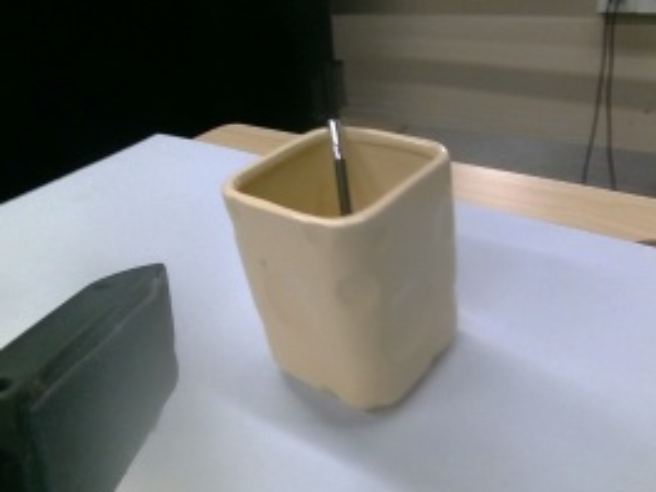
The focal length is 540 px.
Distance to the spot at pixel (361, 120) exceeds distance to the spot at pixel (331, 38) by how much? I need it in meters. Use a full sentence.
The depth of the spot at pixel (361, 120) exceeds that of the spot at pixel (331, 38) by 0.510 metres.

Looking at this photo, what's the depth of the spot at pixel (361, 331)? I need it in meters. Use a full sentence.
The estimated depth of the spot at pixel (361, 331) from the camera is 0.222 metres.

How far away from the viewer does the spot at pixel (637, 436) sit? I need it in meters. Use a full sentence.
Relative to the camera, the spot at pixel (637, 436) sits at a depth of 0.218 metres.

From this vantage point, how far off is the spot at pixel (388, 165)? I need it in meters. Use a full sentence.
The range from the camera to the spot at pixel (388, 165) is 0.262 metres.

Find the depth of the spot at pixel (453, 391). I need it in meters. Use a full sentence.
The spot at pixel (453, 391) is at a depth of 0.257 metres.

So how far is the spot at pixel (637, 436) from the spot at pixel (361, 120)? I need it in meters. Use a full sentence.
The Euclidean distance from the spot at pixel (637, 436) to the spot at pixel (361, 120) measures 1.702 metres.

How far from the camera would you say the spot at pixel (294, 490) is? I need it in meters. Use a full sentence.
Looking through the camera, the spot at pixel (294, 490) is about 0.230 metres away.

